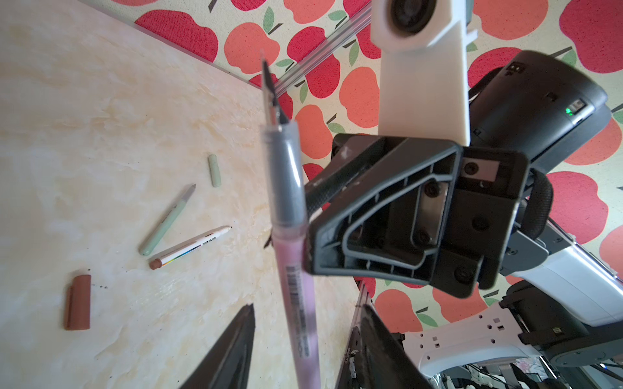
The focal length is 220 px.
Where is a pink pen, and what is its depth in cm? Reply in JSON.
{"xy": [301, 303], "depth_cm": 7.3}
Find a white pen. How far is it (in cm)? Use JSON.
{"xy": [174, 253], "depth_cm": 26.5}
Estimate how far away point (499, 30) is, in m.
0.562
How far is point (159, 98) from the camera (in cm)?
35.3
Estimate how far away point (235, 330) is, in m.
0.077
